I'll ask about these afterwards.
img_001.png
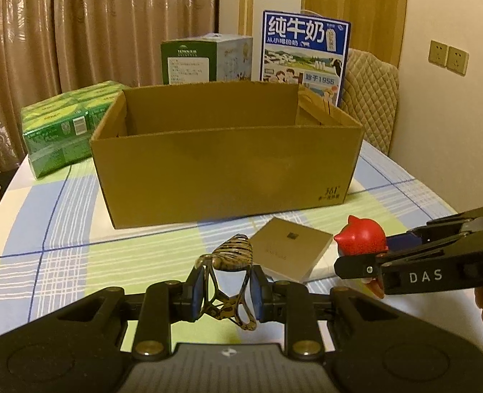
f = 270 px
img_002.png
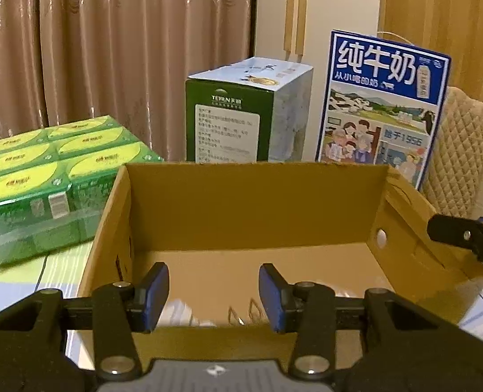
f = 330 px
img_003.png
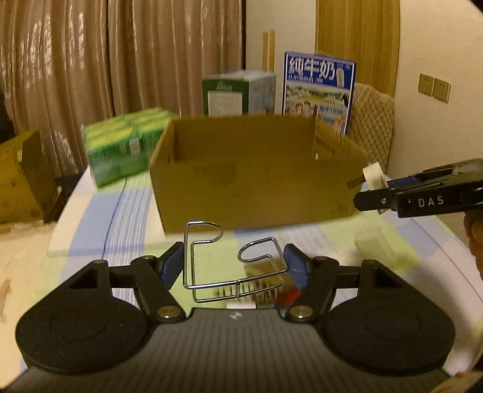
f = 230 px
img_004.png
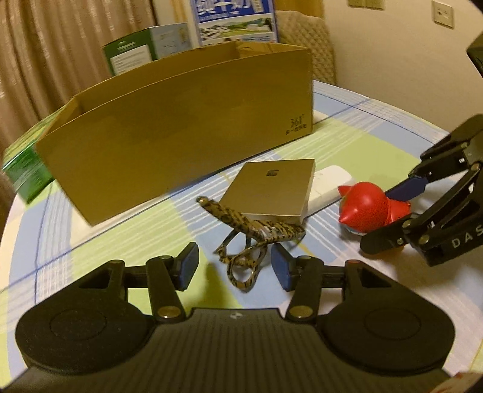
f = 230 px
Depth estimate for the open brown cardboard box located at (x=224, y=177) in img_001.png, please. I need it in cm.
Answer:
around 31.4 centimetres
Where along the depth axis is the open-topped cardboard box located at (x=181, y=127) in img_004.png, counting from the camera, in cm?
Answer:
around 22.3 centimetres
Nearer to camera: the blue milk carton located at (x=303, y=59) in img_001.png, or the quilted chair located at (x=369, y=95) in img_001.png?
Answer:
the blue milk carton
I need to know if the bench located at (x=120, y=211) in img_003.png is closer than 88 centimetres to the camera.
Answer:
yes
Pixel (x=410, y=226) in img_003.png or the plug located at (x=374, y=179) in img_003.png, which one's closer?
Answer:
the plug located at (x=374, y=179) in img_003.png
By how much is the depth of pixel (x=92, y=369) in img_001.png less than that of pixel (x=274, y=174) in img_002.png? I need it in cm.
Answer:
33.4 centimetres
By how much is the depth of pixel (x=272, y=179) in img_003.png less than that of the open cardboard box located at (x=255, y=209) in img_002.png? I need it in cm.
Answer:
9.4 centimetres
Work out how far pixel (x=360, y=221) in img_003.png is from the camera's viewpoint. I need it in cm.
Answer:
around 37.8 centimetres
